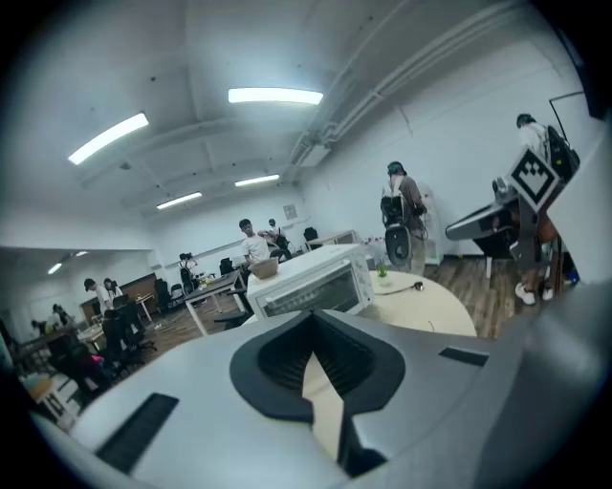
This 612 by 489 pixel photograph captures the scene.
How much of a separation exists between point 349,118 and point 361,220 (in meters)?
2.190

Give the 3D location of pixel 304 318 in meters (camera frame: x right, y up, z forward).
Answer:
(-0.002, -0.055, 0.094)

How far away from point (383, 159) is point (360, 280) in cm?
281.8

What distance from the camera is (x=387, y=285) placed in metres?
0.631

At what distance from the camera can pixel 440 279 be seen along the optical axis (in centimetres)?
154.8

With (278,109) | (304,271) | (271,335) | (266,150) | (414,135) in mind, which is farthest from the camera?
(266,150)

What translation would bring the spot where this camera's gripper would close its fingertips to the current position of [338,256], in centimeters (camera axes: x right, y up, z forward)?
(9.4, 0.2, 35.5)

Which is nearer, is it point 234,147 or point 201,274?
point 234,147

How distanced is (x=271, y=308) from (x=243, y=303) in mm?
1355

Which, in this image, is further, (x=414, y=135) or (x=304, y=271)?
(x=414, y=135)

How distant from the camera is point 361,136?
254.4 cm

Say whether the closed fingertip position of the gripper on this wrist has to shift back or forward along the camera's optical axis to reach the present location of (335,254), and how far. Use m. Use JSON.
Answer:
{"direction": "forward", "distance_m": 0.372}

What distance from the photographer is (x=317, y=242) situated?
3.593 m

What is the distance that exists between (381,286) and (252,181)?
12.713ft

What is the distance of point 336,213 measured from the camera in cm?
410.0

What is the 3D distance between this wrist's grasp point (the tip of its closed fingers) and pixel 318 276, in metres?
0.288

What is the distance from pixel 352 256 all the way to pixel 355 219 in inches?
128.73

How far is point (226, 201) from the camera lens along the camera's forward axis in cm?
435.8

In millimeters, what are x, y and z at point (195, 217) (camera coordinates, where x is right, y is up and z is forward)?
(-3626, 760, 3925)

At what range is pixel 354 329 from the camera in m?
0.072

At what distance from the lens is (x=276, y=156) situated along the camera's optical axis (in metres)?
3.726

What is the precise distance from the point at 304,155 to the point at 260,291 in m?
3.706

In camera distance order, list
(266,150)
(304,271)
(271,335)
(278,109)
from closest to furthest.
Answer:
(271,335), (304,271), (278,109), (266,150)

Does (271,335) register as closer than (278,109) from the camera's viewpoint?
Yes

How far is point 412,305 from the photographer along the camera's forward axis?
429 mm

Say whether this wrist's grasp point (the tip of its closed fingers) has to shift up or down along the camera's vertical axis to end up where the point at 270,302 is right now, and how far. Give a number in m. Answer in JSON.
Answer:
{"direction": "down", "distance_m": 0.105}

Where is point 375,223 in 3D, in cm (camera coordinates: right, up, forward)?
(149.4, 37.4, 300.9)
